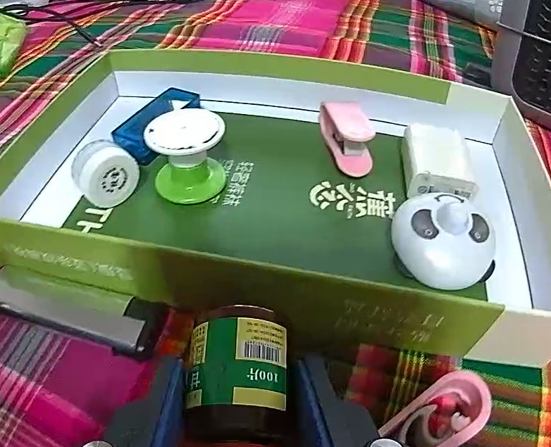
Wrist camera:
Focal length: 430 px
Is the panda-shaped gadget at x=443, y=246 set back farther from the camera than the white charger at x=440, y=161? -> Nope
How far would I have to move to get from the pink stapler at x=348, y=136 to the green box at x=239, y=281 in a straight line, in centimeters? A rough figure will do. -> Approx. 9 cm
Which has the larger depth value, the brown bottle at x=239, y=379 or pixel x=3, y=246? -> Pixel x=3, y=246
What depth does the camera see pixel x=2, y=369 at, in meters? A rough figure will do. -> Approx. 0.13 m
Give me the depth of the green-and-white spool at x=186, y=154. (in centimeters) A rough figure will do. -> Approx. 17 cm
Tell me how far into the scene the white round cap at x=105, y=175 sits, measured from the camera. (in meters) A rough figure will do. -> Approx. 0.18 m
